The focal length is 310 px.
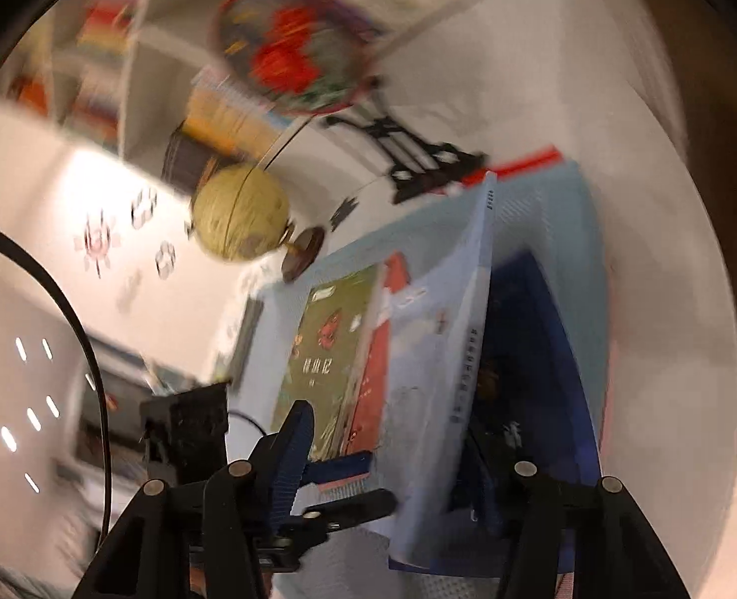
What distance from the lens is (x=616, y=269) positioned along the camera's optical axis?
6.60 inches

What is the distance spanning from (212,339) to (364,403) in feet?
5.906

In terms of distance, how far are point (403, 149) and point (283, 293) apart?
15.12 inches

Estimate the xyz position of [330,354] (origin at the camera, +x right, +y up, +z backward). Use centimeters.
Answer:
(-4.4, -6.3, -35.0)

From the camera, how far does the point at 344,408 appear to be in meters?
0.288

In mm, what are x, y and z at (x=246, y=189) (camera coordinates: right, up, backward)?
(-208, 192, -477)

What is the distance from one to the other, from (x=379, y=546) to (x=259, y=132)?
0.701 metres

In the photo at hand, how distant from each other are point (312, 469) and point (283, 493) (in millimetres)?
159

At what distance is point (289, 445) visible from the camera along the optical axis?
8.4 cm

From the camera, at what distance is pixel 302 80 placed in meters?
0.292

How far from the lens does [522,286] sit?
0.678 ft

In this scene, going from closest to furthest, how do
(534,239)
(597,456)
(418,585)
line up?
(597,456)
(418,585)
(534,239)

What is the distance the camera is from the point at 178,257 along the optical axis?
168.5 cm

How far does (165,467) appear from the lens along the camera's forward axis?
12.3 cm

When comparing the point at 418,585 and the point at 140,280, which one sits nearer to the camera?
the point at 418,585

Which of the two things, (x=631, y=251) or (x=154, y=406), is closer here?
(x=154, y=406)

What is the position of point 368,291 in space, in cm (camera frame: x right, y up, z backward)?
(0.1, 0.9, -33.9)

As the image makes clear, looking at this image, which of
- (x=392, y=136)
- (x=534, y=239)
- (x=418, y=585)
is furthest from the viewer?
(x=392, y=136)

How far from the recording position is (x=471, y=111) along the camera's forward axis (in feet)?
1.188

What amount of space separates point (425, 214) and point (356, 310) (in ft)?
0.472

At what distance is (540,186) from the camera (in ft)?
0.800

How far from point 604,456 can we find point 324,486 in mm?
255

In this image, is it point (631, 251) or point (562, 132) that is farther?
point (562, 132)
